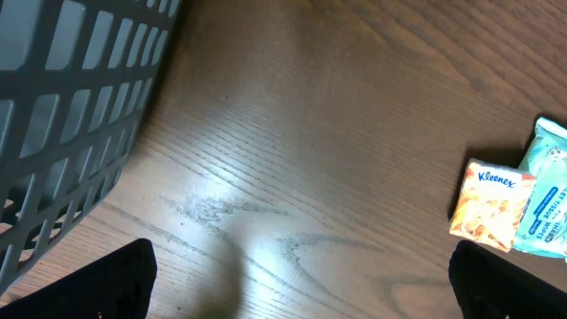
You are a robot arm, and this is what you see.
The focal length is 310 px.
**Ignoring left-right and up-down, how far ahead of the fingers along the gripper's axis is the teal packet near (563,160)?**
174 millimetres

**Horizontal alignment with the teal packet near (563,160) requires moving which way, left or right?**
right

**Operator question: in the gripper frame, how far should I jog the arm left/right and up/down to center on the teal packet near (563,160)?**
right 237 millimetres, down 61 millimetres

